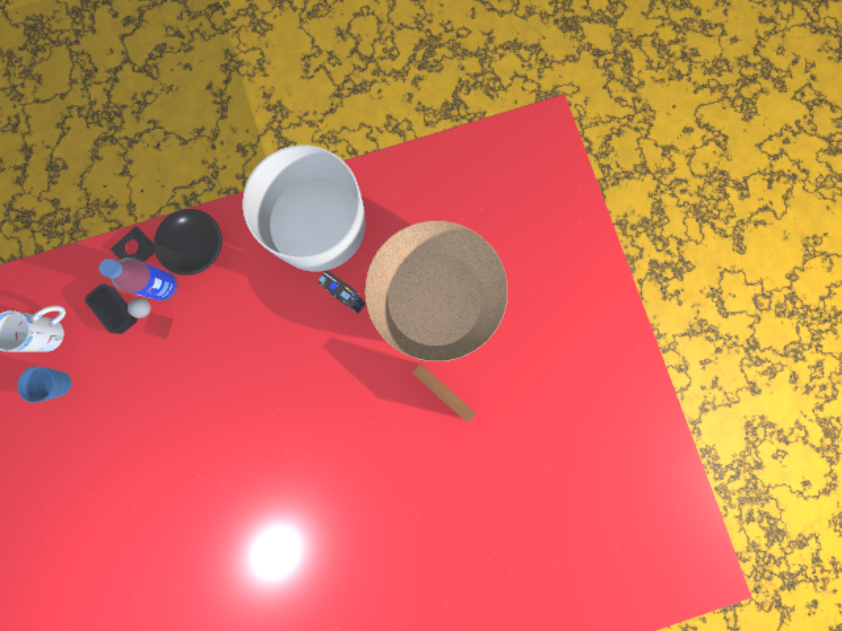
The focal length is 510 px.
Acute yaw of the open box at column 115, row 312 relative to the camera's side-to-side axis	50°
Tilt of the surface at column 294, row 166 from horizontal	88°
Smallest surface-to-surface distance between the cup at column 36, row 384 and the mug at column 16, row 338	3 centimetres
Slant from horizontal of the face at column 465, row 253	66°
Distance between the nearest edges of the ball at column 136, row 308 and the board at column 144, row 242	6 centimetres
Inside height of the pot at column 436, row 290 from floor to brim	11 centimetres
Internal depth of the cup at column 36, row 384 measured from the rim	6 centimetres
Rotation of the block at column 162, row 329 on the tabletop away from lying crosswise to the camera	74°
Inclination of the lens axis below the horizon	84°
